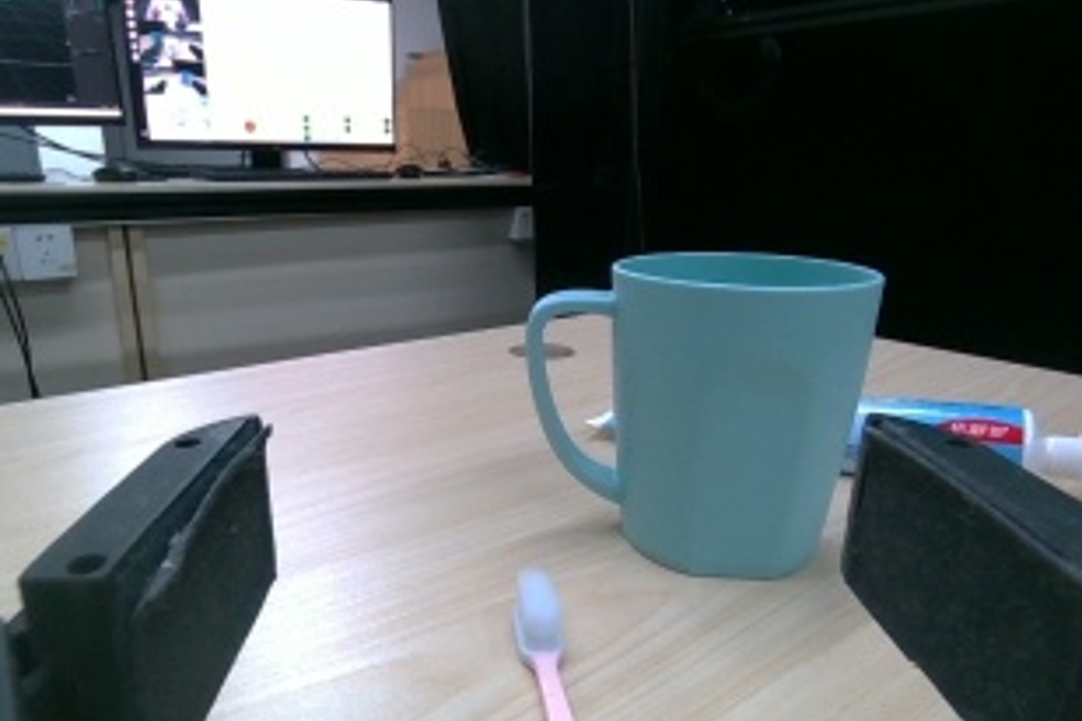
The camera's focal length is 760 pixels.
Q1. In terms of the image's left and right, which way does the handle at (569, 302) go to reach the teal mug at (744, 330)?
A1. right

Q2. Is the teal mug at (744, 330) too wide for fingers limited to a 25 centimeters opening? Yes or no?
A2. no

